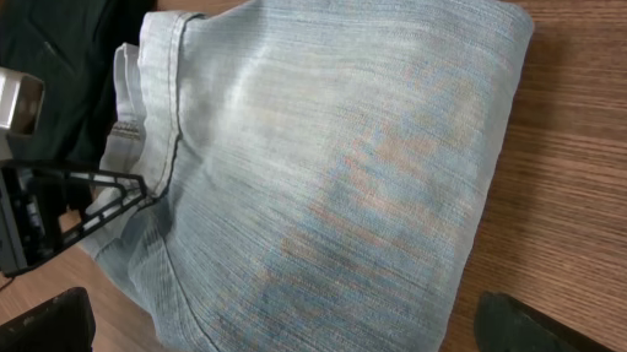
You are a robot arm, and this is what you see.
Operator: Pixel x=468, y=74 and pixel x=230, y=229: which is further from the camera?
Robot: Pixel x=230, y=229.
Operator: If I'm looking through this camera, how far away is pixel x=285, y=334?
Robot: 207 mm.
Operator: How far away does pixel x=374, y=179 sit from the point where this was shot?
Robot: 197 mm.
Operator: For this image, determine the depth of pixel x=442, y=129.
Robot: 185 mm.
